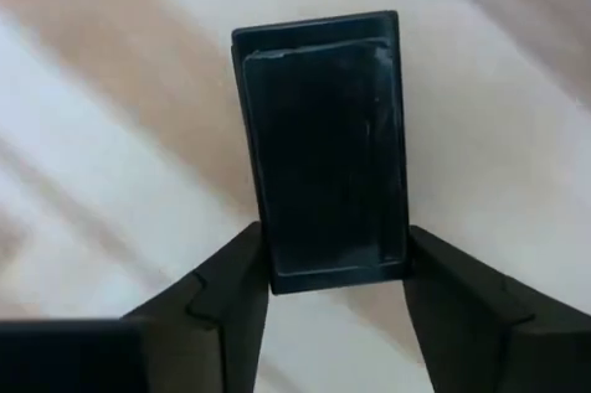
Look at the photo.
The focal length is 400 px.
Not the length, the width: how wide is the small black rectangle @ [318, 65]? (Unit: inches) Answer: 1.2 in.
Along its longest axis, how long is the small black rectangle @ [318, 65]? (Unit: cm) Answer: 5.7 cm.
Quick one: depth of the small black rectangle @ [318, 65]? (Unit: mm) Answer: 79 mm.
